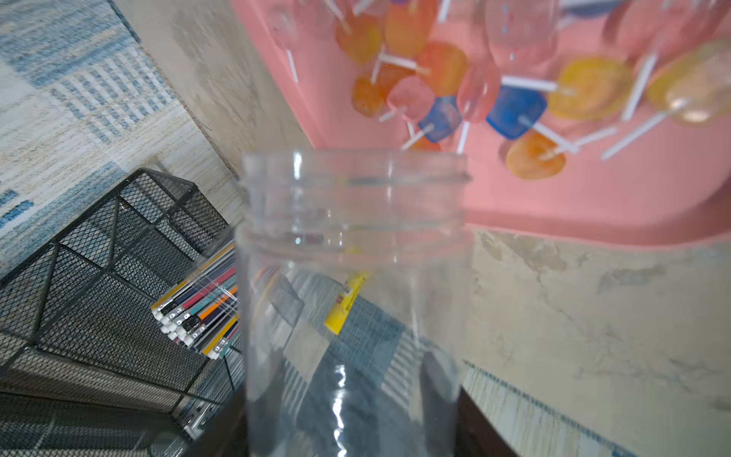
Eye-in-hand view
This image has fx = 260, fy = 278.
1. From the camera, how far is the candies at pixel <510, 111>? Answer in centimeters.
11.7
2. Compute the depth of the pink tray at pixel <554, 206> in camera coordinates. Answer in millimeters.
139
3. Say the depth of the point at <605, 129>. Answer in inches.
4.0
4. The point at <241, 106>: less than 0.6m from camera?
Yes.
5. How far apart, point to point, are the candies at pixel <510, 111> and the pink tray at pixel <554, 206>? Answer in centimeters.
5.9
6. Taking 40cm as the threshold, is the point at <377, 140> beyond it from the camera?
No.
